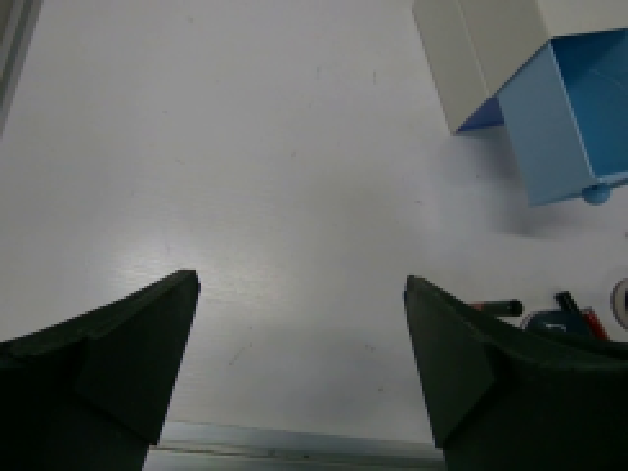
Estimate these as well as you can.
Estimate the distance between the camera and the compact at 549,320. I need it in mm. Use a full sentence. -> Looking through the camera, the compact at 549,320 is about 373 millimetres away.
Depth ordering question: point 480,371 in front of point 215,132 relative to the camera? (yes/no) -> Yes
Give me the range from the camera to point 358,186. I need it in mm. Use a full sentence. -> Point 358,186 sits 406 millimetres from the camera.
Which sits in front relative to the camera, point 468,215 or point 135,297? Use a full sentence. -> In the depth comparison of point 468,215 and point 135,297, the closer one is point 135,297.
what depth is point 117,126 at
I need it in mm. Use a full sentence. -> Point 117,126 lies at roughly 391 millimetres from the camera.
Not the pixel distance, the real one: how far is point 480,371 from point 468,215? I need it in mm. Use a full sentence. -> As the crow flies, point 480,371 to point 468,215 is 360 millimetres.
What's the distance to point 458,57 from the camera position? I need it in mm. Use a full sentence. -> In camera coordinates, point 458,57 has a depth of 389 millimetres.
